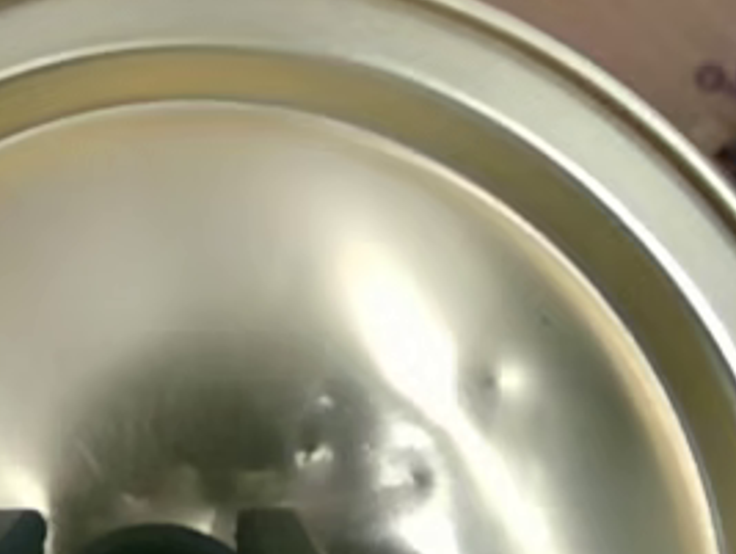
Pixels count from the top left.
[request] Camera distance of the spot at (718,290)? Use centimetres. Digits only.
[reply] 13.2
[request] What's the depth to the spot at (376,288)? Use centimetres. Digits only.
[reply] 14.1
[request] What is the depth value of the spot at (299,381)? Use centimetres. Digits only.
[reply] 14.1
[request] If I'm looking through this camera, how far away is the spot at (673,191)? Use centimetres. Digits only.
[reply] 13.2
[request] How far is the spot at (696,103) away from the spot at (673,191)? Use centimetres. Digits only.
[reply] 20.3
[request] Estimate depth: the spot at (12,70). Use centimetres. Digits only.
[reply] 13.5
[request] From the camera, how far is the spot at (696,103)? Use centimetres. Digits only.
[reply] 32.2
